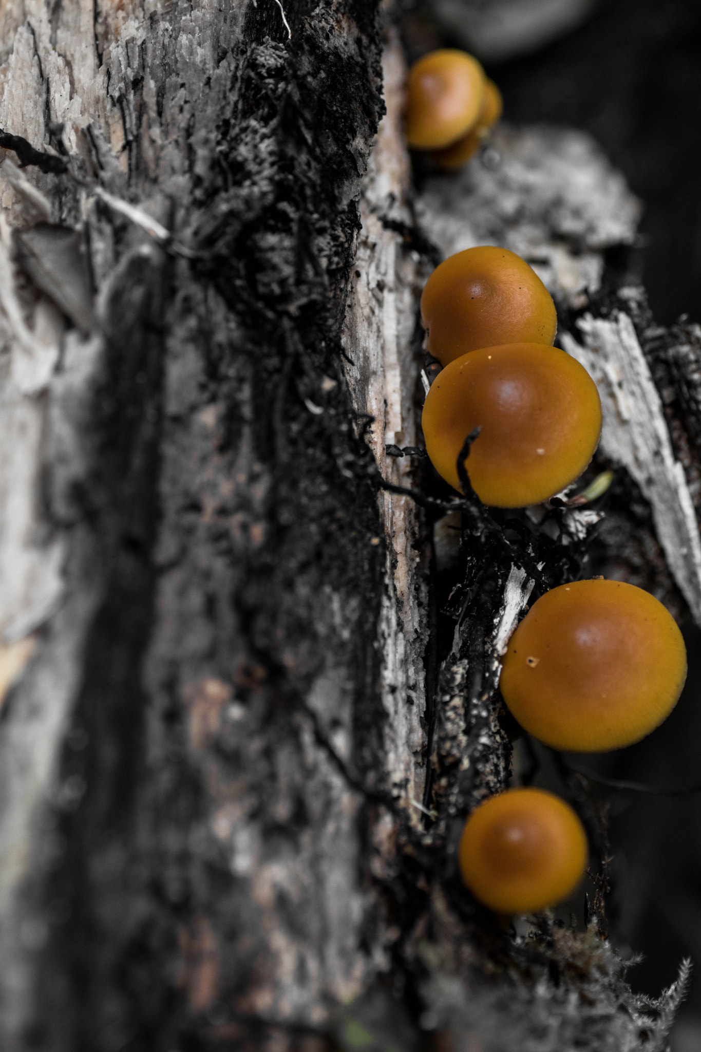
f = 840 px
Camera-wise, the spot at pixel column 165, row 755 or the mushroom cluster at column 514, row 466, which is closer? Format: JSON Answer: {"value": "spot at pixel column 165, row 755"}
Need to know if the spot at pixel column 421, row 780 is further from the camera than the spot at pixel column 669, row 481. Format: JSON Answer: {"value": false}
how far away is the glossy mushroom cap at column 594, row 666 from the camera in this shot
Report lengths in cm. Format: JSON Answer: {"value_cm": 11.1}
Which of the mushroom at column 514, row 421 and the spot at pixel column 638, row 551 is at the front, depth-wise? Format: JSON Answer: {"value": "mushroom at column 514, row 421"}
